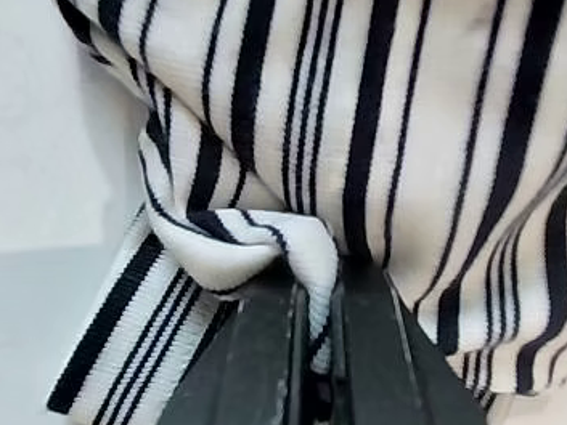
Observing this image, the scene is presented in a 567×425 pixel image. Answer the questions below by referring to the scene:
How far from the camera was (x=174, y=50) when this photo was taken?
8.0 centimetres

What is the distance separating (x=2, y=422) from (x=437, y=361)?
87 millimetres

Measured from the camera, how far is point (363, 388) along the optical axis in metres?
0.060

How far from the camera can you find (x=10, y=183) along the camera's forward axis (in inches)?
3.77

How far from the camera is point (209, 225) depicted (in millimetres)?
84

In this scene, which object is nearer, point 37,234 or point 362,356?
point 362,356

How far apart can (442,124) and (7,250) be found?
0.272ft

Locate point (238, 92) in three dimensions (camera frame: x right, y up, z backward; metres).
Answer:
(-0.007, 0.019, -0.081)

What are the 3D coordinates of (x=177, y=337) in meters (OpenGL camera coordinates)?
(-0.020, -0.024, -0.095)

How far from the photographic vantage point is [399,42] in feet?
0.251

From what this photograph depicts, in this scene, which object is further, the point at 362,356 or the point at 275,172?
the point at 275,172

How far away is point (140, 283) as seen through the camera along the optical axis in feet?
0.311

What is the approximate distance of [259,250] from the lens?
0.259 feet

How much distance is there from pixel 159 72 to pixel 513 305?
0.259 feet

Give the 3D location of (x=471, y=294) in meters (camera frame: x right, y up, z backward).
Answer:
(0.038, -0.016, -0.094)

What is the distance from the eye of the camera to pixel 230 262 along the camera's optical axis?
0.080 metres

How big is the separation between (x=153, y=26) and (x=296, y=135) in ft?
0.091

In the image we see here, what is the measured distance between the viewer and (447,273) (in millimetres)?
89

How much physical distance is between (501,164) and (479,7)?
2.5 cm
